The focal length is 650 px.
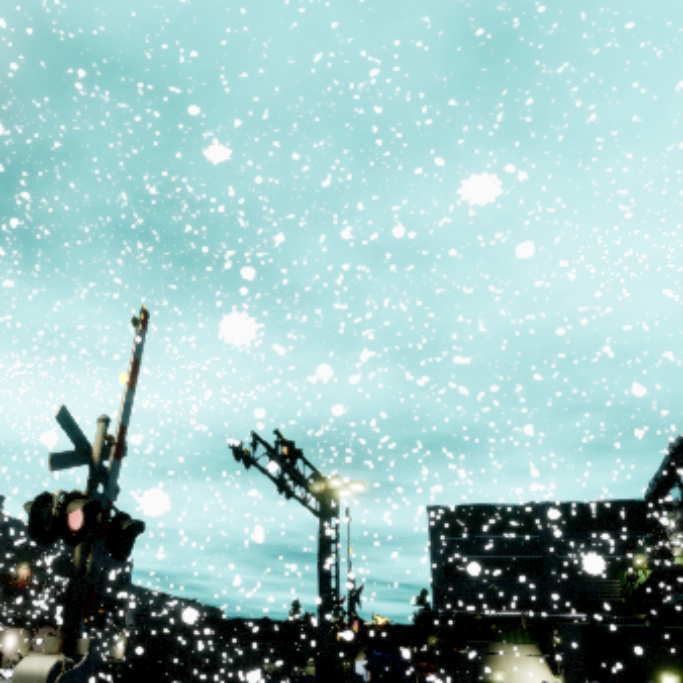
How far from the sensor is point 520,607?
4851 centimetres

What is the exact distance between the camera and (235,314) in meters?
2.60

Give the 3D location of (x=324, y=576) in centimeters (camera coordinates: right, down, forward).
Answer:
(-84, 921, 2480)

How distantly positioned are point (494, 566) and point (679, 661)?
19205 mm

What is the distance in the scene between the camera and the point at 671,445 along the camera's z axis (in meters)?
36.3

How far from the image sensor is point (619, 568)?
48260mm

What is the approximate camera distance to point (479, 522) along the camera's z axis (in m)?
51.9

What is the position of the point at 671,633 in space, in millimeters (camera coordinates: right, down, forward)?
(15008, 13764, 32128)

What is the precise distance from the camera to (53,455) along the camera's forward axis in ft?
28.1

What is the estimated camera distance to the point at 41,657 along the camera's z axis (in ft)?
25.2

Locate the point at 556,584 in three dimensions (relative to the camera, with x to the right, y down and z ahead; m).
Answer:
(14.95, 17.72, 48.48)

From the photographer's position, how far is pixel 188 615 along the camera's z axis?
5.51 metres

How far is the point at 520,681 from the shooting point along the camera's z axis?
1822 inches

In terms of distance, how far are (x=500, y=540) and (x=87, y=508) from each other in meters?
47.0
